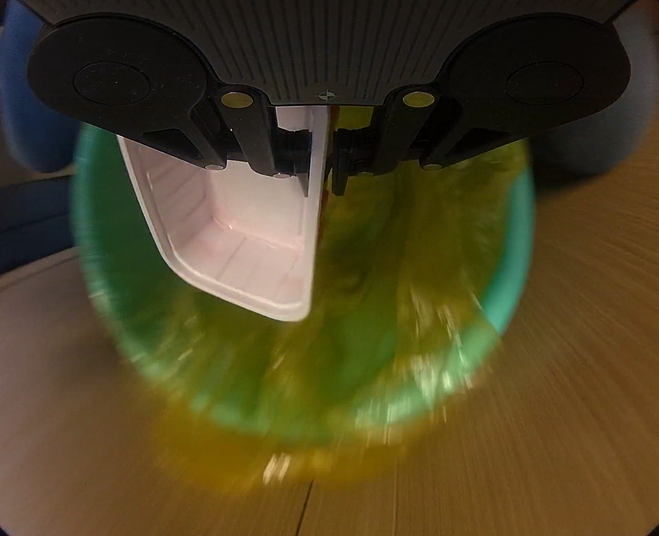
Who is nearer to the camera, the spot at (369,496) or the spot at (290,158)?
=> the spot at (290,158)
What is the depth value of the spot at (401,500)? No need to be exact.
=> 0.15 m
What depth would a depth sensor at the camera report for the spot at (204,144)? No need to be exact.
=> 0.08 m
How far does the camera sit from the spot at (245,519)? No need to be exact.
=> 0.15 m
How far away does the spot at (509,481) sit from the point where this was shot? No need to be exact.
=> 0.10 m
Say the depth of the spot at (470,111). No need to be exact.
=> 0.06 m
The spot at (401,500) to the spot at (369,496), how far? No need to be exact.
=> 0.03 m
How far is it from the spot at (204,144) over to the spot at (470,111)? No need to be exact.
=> 0.07 m
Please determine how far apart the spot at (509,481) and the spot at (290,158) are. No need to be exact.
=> 0.17 m
